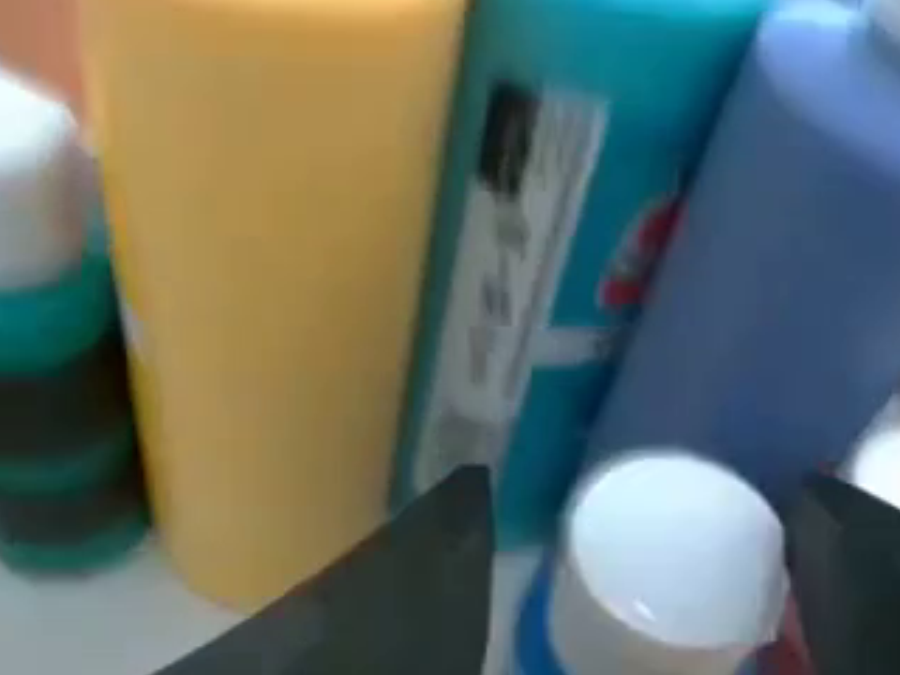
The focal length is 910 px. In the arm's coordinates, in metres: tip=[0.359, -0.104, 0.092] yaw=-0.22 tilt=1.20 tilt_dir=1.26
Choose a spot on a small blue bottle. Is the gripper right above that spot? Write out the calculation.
Small blue bottle: at (634, 634)
Where the gripper would land: (657, 542)
Gap right in the image ≈ -0.003 m
Gap up in the image ≈ -0.013 m
Image right, in the arm's axes = (cos(yaw), sin(yaw)) = (cos(-0.22), sin(-0.22)) = (0.976, -0.218)
Image up, in the arm's axes = (-sin(yaw), cos(yaw)) = (0.218, 0.976)
Move = gap right × image right + gap up × image up = -0.003 × (0.976, -0.218) + (-0.013) × (0.218, 0.976) = (-0.006, -0.012) m
Goal = tip + move = (0.359, -0.104) + (-0.006, -0.012) = (0.353, -0.116) m
Length of the move = √((-0.006)² + (-0.012)²) = 0.013 m
Lined up (within 0.02 m)? 0.013 < 0.02, so yes
